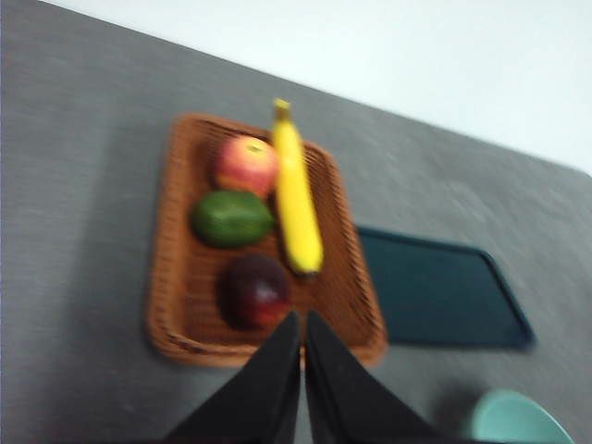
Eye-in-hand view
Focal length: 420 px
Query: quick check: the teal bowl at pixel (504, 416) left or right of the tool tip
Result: Right.
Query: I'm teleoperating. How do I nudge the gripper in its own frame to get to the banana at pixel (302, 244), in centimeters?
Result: Left by 0.1 cm, then down by 9.5 cm, then forward by 27.7 cm.
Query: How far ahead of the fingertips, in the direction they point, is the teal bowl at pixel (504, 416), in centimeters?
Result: ~21.0 cm.
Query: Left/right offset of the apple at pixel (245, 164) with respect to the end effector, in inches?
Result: Left by 2.3 in.
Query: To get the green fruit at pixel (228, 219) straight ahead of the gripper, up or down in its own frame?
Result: Down.
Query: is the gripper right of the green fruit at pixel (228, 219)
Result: Yes.
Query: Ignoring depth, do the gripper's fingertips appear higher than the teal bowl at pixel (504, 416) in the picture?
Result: Yes.
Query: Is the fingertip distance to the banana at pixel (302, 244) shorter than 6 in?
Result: No.
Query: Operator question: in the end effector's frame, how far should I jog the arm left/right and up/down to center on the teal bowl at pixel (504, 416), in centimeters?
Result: Right by 19.3 cm, then down by 24.6 cm.
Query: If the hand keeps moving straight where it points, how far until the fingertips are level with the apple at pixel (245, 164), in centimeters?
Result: ~31.2 cm.
